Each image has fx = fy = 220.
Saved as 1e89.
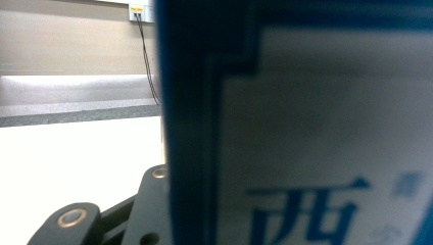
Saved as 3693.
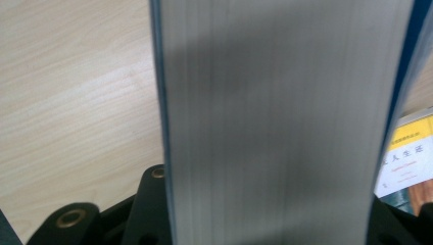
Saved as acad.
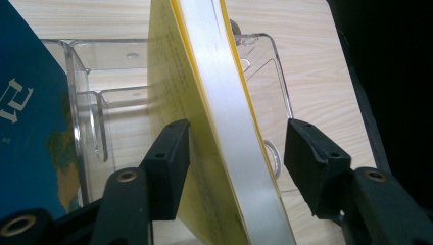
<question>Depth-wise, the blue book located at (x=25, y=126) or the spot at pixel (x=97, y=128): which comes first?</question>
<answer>The blue book located at (x=25, y=126).</answer>
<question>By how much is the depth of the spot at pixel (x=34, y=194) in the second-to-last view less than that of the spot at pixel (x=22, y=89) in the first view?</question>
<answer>93.0 centimetres.</answer>
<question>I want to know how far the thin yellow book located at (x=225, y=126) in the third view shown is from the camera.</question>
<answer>Approx. 8.8 centimetres.</answer>
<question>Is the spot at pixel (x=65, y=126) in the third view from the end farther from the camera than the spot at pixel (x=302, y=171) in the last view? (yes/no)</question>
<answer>Yes.</answer>
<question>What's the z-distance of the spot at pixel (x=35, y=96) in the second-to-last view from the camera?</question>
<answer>Approx. 25.9 centimetres.</answer>
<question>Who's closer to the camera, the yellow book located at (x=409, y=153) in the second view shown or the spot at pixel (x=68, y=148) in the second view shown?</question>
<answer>The yellow book located at (x=409, y=153) in the second view shown.</answer>
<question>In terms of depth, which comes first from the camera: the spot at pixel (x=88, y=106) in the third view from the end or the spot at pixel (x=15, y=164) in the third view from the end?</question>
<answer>The spot at pixel (x=15, y=164) in the third view from the end.</answer>
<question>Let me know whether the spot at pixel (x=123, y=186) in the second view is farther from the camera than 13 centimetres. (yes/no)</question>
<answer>Yes.</answer>
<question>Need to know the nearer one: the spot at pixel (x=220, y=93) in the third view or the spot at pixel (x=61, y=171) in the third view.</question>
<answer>The spot at pixel (x=220, y=93) in the third view.</answer>
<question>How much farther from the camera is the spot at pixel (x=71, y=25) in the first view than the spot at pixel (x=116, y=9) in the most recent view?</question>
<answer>81.6 centimetres.</answer>
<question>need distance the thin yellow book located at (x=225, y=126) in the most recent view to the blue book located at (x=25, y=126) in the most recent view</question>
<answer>Approx. 13.5 centimetres.</answer>
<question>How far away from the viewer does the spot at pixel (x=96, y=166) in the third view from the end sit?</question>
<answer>Approx. 32.8 centimetres.</answer>
